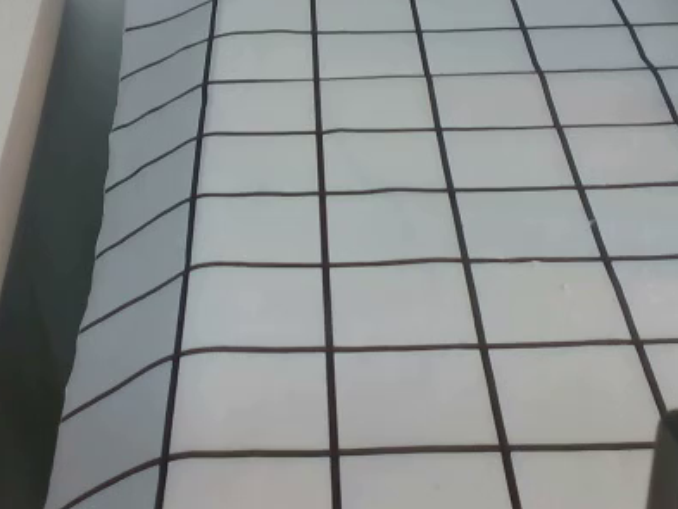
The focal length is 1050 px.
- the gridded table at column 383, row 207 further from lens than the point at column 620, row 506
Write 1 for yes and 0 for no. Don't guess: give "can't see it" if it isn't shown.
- 1
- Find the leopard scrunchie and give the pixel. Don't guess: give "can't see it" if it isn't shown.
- can't see it
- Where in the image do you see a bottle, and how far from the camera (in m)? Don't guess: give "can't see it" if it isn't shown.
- can't see it
